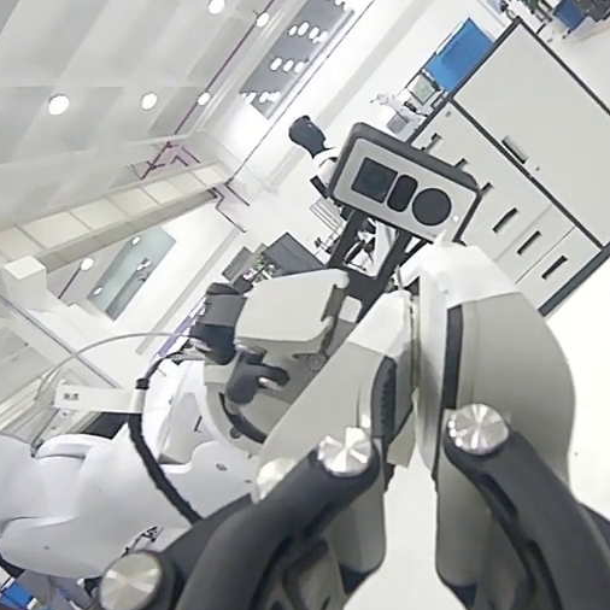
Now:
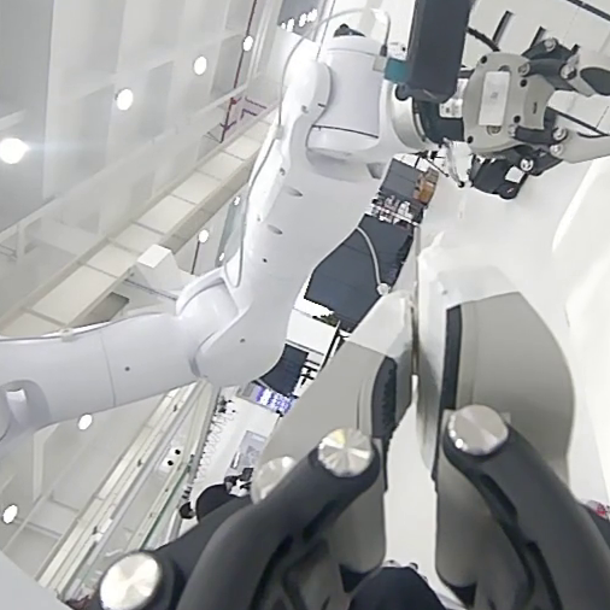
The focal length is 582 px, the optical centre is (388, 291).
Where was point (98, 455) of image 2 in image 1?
out of view
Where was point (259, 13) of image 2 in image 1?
[225, 77]
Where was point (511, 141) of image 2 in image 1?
hidden
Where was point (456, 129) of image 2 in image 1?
hidden
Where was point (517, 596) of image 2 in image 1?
on the gripper
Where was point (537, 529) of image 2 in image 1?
on the gripper
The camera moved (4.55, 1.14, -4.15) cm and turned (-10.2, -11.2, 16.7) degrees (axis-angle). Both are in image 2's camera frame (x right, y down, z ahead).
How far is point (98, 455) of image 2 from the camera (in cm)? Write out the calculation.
In image 1: out of view, so can't triangulate
Depth by eye ≈ 502.3 cm
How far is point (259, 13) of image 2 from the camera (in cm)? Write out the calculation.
In image 1: (225, 77)
Lens distortion: small
Without the rotation = (225, 77) rotated by (10.2, 11.2, -16.7) degrees = (263, 8)
Parallax in y = 8 - 13 = -5 px, too small to triangulate
Depth by eye ≈ 591.3 cm
